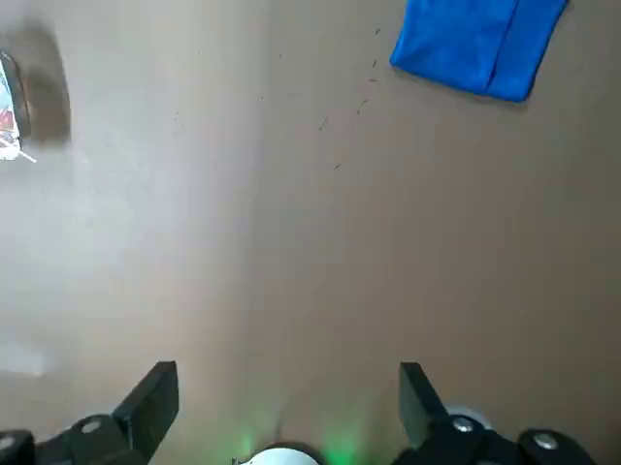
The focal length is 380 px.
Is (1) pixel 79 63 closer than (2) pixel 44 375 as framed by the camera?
Yes

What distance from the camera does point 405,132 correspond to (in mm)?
484

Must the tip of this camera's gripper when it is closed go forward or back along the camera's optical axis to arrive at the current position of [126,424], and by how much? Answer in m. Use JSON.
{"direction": "back", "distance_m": 0.051}

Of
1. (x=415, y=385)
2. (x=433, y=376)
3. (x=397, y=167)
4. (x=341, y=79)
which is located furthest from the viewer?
(x=433, y=376)

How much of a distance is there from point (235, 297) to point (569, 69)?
1.759 feet

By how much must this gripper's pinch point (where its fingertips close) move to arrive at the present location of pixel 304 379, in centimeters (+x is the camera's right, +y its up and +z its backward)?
(-0.4, -18.5, -46.1)

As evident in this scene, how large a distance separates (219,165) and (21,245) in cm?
34.1

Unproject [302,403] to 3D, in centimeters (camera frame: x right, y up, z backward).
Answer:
(-1.6, -28.7, -63.3)

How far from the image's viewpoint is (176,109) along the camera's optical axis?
492mm

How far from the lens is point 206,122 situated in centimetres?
49.5

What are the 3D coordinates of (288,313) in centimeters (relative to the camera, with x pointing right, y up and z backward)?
(-3.6, -12.2, -57.8)

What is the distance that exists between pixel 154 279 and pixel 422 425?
0.540 meters

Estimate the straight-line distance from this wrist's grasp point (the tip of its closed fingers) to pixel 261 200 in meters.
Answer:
0.387

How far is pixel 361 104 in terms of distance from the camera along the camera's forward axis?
1.563ft

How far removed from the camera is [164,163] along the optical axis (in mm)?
515

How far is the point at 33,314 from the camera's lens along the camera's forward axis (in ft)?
1.991

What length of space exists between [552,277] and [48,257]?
0.752 meters

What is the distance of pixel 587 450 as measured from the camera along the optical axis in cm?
62.9

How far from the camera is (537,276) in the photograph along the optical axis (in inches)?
21.12

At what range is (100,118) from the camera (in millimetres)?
501

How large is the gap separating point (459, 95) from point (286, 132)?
0.222 meters

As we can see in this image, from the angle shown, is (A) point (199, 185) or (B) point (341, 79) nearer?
(B) point (341, 79)

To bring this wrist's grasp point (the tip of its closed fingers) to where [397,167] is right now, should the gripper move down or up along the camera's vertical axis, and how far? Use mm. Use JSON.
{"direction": "up", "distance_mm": 144}

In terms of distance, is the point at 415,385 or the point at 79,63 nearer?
the point at 415,385

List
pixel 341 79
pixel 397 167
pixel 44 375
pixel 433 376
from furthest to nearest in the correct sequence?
pixel 44 375
pixel 433 376
pixel 397 167
pixel 341 79

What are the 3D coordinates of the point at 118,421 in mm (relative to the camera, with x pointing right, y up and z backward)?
(-54, -53, -105)

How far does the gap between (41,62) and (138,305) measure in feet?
1.184
